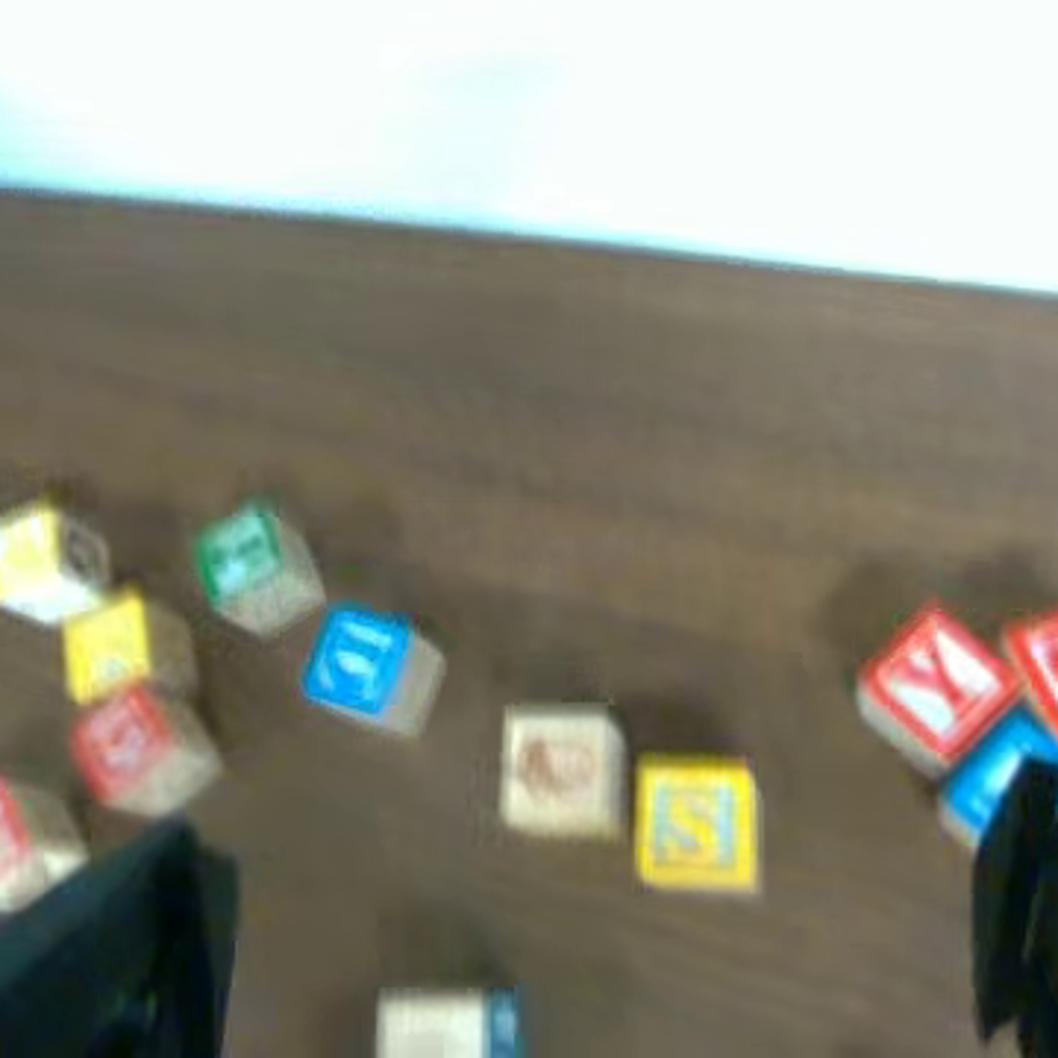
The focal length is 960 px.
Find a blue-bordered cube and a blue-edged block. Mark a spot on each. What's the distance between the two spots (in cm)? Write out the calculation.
Blue-bordered cube: pixel (374, 671), depth ≈ 30.4 cm
Blue-edged block: pixel (962, 806), depth ≈ 24.5 cm
Offset in the image plane ≈ 16.5 cm
Depth offset = 30.4 - 24.5 = 5.9 cm
Total distance = √(offset in the image plane² + depth offset²) = √(16.5² + 5.9²) = 17.5 cm
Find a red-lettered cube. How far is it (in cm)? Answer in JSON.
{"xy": [936, 689], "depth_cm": 25.8}
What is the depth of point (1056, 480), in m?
0.30
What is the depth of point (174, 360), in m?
0.43
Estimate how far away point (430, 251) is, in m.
0.41
